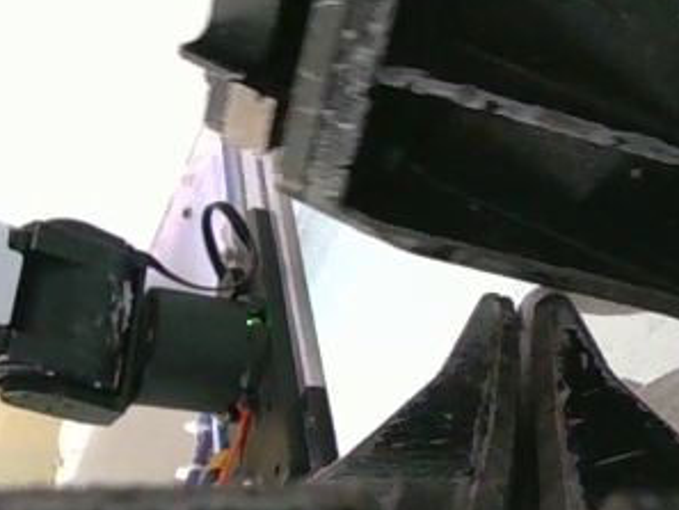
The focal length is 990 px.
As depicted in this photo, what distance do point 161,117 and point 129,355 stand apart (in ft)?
1.147

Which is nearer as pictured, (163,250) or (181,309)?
(181,309)

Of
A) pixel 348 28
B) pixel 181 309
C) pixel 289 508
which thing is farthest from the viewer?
pixel 181 309

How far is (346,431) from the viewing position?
458mm

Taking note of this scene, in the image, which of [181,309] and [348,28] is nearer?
[348,28]

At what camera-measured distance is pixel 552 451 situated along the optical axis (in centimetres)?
8.5

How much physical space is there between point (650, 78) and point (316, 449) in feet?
1.225

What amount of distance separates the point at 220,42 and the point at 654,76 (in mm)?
58

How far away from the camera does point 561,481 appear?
0.255 ft

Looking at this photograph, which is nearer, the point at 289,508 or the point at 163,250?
the point at 289,508

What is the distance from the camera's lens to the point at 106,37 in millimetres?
768

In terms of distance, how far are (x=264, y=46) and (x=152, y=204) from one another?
2.519ft

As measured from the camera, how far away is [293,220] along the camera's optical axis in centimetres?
58.3

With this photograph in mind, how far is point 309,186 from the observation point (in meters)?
0.136

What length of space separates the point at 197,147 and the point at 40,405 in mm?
376

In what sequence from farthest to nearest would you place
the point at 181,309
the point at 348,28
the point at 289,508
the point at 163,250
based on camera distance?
the point at 163,250 → the point at 181,309 → the point at 348,28 → the point at 289,508

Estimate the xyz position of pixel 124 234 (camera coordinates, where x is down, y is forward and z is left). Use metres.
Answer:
(-0.020, 0.903, 0.180)

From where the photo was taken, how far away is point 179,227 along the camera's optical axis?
0.829m

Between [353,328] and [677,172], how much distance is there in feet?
1.151

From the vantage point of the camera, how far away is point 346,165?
13.3cm

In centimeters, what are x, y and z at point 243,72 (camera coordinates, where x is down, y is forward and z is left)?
(-2.5, 13.5, 1.2)

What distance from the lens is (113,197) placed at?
87.6 centimetres

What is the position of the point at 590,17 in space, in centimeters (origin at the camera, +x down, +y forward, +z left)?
(-3.1, 12.2, -3.2)
